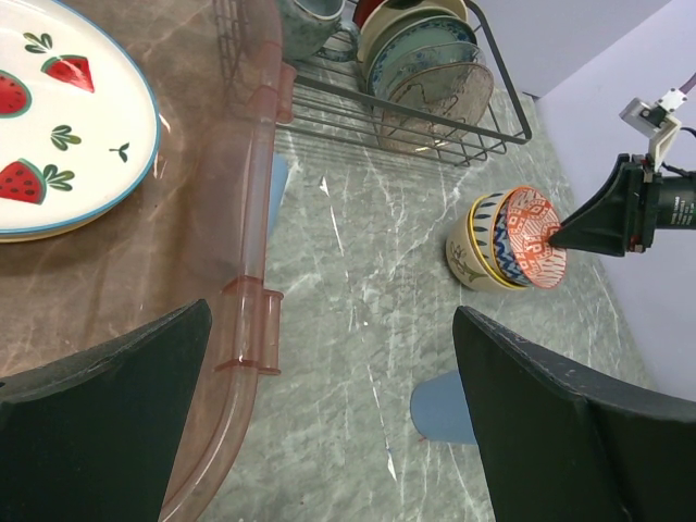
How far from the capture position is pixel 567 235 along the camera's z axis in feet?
1.625

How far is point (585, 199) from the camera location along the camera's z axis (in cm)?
87.2

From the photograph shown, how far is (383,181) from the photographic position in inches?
21.53

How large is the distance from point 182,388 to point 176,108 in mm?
369

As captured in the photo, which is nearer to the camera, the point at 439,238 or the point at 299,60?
the point at 299,60

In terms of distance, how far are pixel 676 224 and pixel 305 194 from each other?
1.283ft

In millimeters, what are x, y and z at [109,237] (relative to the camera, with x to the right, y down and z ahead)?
(-191, -21, 340)

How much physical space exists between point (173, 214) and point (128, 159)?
67 millimetres

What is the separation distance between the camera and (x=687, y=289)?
0.733 meters

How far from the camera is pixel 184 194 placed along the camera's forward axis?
0.389m

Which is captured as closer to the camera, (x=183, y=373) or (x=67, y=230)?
(x=183, y=373)

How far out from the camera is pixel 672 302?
0.748 meters

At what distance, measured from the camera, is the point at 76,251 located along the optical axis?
0.323 metres

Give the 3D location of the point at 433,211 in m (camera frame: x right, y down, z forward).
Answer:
(0.118, -0.071, 0.579)

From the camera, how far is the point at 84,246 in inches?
12.89

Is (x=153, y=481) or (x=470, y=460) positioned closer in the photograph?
(x=153, y=481)

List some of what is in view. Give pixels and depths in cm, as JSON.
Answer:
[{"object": "plate", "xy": [49, 119], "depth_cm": 30.3}]

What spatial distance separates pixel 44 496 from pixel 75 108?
325 millimetres
